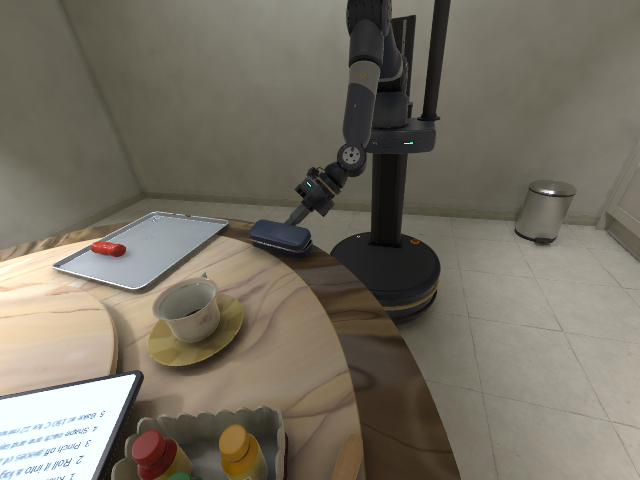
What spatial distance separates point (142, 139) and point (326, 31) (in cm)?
215.2

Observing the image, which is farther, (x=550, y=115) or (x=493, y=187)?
(x=493, y=187)

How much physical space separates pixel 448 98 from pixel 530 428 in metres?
1.883

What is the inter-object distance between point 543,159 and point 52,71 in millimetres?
3962

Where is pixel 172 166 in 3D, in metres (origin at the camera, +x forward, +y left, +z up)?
(2.918, 1.568, 0.781)

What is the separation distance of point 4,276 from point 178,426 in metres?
0.717

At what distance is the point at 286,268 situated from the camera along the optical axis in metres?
0.604

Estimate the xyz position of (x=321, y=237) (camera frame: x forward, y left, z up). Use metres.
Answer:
(2.185, -0.012, 0.020)

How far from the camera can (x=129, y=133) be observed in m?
2.860

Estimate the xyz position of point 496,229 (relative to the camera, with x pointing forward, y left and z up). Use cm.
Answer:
(208.5, -134.0, 8.0)

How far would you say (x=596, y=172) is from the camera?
6.089ft

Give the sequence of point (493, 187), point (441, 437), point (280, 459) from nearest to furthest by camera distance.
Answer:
point (280, 459), point (441, 437), point (493, 187)

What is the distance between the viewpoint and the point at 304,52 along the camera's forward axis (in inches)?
78.80

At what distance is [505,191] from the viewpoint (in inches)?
82.03

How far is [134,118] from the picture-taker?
274.4cm

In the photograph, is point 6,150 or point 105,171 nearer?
point 6,150

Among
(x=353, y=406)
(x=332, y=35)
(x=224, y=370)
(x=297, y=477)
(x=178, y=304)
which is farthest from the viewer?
(x=332, y=35)

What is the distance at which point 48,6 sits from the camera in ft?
7.487

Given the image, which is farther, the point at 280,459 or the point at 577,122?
the point at 577,122

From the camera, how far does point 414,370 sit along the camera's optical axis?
14.98 inches

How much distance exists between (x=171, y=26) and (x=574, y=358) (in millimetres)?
3317

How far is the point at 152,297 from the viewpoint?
0.556 m

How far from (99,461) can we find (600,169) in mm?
2712
